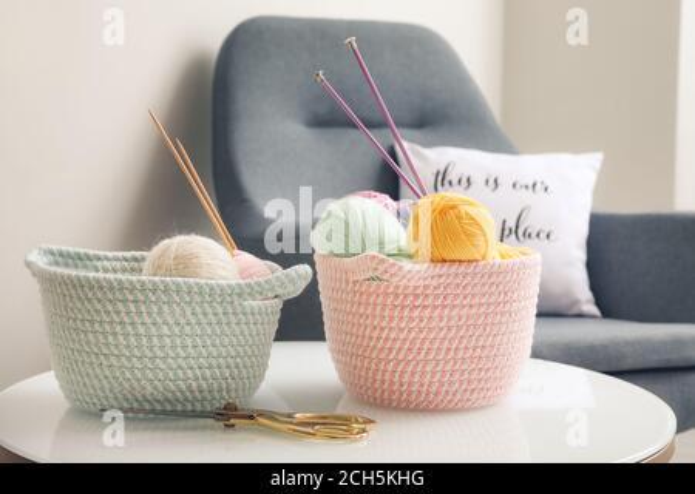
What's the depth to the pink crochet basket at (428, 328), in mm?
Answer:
1629
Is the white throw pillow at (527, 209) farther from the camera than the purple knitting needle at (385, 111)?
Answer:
yes
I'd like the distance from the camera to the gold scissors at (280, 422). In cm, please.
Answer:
157.4
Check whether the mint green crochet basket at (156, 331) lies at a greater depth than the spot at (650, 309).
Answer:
no
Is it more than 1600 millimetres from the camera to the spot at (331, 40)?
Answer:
yes
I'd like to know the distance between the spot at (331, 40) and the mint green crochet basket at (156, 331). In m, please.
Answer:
1.533
